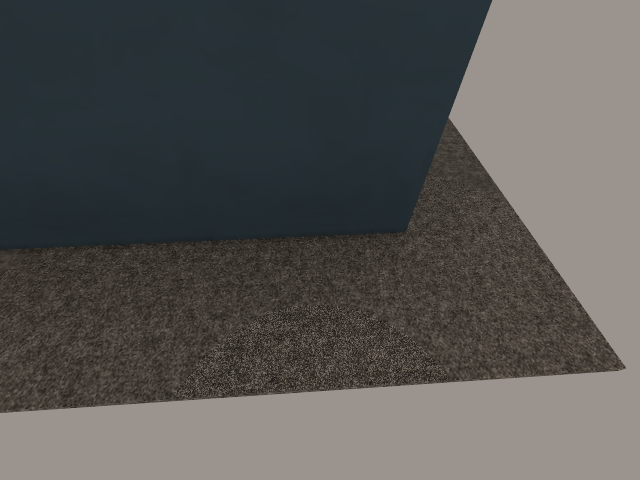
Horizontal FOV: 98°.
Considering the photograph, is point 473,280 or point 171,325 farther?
point 473,280

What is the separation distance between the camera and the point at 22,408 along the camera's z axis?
127.7 centimetres

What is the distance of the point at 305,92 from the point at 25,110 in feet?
3.87

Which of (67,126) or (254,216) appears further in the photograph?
(254,216)

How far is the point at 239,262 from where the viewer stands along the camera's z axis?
1795 mm

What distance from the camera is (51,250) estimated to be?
1845 millimetres

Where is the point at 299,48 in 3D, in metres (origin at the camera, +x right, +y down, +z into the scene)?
(-0.078, -0.729, 1.063)

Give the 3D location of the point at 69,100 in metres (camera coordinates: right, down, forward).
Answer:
(-1.037, -0.577, 1.155)

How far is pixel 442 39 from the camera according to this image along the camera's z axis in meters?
1.07

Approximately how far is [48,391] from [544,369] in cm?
241.2

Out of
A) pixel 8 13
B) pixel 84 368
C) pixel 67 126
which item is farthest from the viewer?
pixel 84 368

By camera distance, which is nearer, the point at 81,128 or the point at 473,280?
the point at 81,128

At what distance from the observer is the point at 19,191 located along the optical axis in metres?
1.49

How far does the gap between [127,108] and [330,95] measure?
0.87 metres

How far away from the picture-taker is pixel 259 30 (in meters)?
1.01

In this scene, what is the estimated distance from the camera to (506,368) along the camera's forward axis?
1.40 metres

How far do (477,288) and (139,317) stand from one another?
1.97 m

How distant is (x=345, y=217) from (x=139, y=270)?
52.81 inches

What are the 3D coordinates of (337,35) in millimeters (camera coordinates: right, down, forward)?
(65, -761, 1039)

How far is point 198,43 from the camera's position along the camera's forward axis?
40.60 inches

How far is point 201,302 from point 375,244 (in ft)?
3.77

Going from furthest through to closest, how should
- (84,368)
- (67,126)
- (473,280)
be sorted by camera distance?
(473,280), (84,368), (67,126)

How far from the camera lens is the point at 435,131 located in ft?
4.49
